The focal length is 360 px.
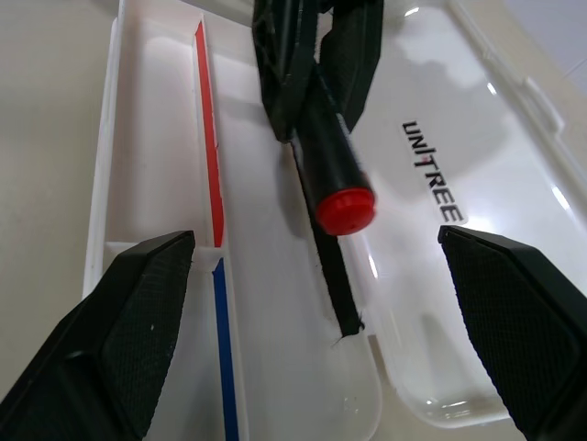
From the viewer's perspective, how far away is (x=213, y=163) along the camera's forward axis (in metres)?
0.148

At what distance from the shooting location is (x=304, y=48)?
0.337ft

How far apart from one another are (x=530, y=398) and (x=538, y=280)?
21 millimetres

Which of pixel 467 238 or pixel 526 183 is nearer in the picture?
pixel 467 238

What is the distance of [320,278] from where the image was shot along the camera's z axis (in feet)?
0.476

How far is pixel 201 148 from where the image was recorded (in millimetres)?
156

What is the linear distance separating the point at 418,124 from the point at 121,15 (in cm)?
15.6

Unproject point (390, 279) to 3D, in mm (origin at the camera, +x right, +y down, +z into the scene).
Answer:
(41, 24, 144)

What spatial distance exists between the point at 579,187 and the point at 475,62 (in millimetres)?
99

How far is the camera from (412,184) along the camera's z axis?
0.568 ft

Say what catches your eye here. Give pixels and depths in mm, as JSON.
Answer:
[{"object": "red cap", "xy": [346, 210], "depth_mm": 98}]

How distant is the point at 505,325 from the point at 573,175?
0.140 m

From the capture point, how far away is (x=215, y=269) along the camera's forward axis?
12.7 cm

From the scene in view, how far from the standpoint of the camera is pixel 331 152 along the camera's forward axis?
0.101 meters

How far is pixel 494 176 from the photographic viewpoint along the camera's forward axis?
17.2 cm

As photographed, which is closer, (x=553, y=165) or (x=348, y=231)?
(x=348, y=231)

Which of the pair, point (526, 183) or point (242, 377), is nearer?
point (242, 377)

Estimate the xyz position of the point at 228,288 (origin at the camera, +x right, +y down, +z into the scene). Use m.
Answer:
(-0.020, 0.022, 0.119)
